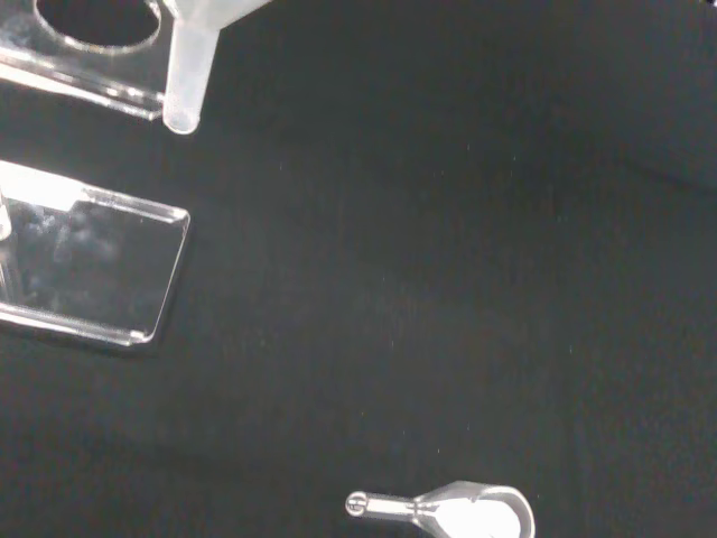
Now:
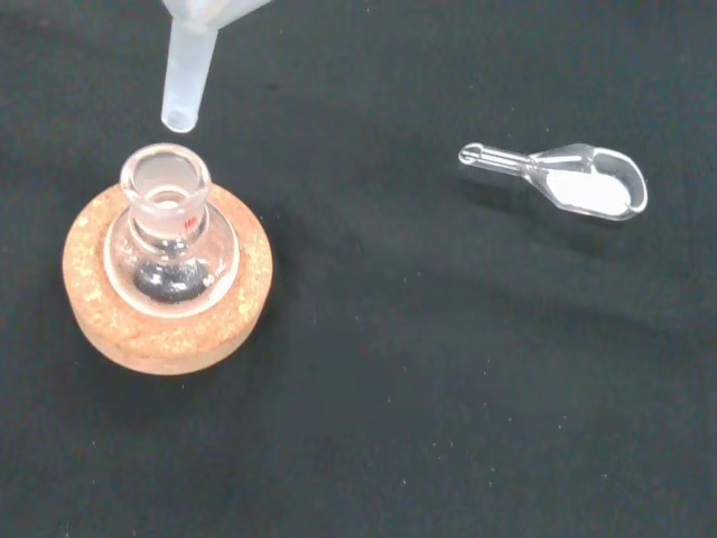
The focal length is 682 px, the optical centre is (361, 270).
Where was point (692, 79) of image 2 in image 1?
[579, 371]
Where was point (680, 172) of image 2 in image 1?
[571, 481]
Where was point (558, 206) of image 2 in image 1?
out of view
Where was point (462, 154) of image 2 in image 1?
[348, 503]
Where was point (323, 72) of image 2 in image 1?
[210, 425]
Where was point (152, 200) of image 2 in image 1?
out of view
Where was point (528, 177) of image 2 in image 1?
[416, 521]
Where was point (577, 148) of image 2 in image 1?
[460, 486]
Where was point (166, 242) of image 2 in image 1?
out of view
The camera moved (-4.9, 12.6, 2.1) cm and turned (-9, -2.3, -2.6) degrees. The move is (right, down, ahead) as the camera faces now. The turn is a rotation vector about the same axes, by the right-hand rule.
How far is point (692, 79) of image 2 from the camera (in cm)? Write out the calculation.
Match in image 1: (579, 371)
Lens distortion: small
With the camera's turn undone = (579, 371) rotated by (9, 2.3, 2.6) degrees = (604, 274)
Shift in y = 274 - 79 = 195 px
Pixels from centre = 274 - 270 = 4 px
Depth = (focal length · move down - pixels from centre · move ahead) / shift = (682 · 12.6 - 4 · 2.1) / 195 = (8593.2 - 8.4) / 195 = 8584.8 / 195 = 44.0 cm
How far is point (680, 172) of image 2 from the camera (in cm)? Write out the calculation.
Match in image 1: (571, 481)
Lens distortion: small
With the camera's turn undone = (571, 481) rotated by (9, 2.3, 2.6) degrees = (586, 380)
Shift in y = 380 - 172 = 208 px
Pixels from centre = 380 - 270 = 110 px
Depth = (focal length · move down - pixels from centre · move ahead) / shift = (682 · 12.6 - 110 · 2.1) / 208 = (8593.2 - 231) / 208 = 8362.2 / 208 = 40.2 cm
